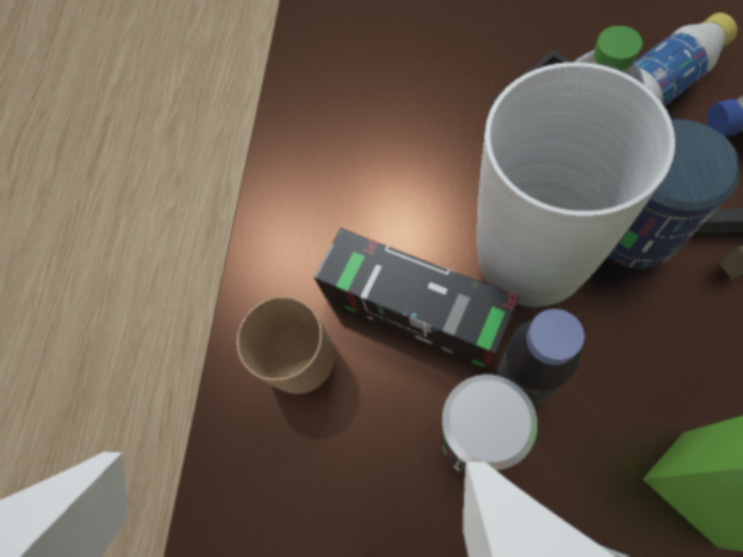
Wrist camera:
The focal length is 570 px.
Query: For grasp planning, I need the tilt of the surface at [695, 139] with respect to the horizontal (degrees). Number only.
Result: 0
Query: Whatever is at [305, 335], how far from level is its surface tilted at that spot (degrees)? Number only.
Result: 0
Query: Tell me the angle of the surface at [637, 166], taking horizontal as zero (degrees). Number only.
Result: 90
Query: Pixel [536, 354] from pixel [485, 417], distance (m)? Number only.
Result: 0.048
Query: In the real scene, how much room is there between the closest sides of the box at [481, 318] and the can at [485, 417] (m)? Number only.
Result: 0.033
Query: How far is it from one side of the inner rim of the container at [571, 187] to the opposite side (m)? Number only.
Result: 0.101
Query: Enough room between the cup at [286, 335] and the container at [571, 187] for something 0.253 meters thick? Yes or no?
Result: no
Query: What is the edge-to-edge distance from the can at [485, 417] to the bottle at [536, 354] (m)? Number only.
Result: 0.013
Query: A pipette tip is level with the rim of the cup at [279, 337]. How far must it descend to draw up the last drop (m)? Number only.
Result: 0.063
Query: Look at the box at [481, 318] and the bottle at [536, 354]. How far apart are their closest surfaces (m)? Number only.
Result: 0.005
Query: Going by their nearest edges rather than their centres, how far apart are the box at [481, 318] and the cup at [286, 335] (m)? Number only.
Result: 0.024
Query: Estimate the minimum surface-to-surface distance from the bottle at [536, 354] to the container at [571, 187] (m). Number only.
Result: 0.037
